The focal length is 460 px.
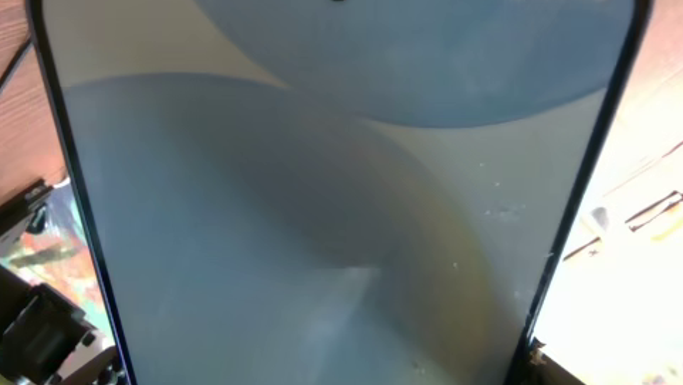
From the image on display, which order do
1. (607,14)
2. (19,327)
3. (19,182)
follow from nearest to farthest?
(607,14)
(19,327)
(19,182)

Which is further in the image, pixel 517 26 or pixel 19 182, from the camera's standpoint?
pixel 19 182

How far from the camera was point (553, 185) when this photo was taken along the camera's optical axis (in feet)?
0.241

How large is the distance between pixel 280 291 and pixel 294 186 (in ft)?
0.069

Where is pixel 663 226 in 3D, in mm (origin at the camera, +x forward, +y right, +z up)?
(955, 628, -68)

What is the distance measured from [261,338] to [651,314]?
1220mm

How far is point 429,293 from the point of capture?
0.083 meters

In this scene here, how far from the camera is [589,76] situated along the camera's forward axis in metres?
0.066

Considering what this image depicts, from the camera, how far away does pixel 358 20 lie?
0.204 ft

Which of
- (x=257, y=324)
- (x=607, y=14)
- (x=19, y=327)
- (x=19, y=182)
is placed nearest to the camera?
(x=607, y=14)

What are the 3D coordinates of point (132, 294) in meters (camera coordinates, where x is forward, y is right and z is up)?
(0.080, -0.038, -0.019)

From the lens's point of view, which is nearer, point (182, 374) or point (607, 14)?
point (607, 14)

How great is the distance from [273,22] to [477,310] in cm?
5.9

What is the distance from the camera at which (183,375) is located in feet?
0.293

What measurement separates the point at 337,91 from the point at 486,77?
21 mm

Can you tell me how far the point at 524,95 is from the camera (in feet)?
0.221

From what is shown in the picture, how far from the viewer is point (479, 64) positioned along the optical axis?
0.065 meters

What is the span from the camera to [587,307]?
1.059m

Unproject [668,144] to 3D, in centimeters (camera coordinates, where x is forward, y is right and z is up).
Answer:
(87.7, 58.0, 8.5)

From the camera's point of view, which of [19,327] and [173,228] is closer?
[173,228]

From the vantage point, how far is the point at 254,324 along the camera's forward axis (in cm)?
8.5

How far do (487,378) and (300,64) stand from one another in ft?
0.225

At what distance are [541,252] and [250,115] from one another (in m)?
0.052
